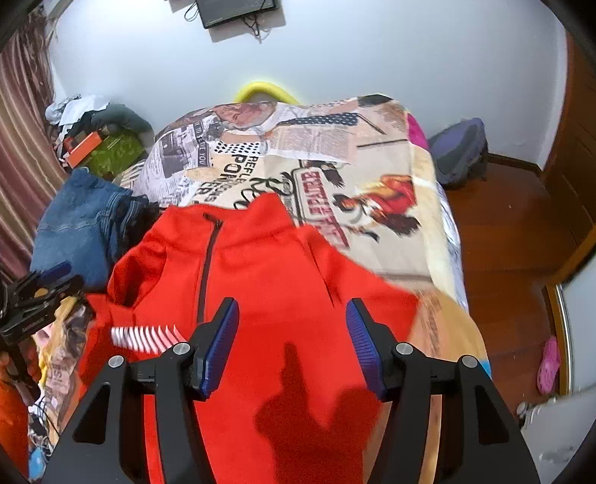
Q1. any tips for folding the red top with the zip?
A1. lay it flat and fold the sleeves in first

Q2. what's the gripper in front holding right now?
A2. nothing, its jaws are open

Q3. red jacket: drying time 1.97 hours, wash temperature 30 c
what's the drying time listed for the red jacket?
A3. 1.97 hours

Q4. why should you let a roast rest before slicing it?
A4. resting lets the juices settle so the meat stays moist when you cut it.

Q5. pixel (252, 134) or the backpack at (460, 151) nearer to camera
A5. Pixel (252, 134).

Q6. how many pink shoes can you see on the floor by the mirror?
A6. just one

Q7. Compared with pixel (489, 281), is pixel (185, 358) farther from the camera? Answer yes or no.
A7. No.

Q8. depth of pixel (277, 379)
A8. 6.8 inches.

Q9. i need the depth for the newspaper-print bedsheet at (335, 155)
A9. 19.5 inches.

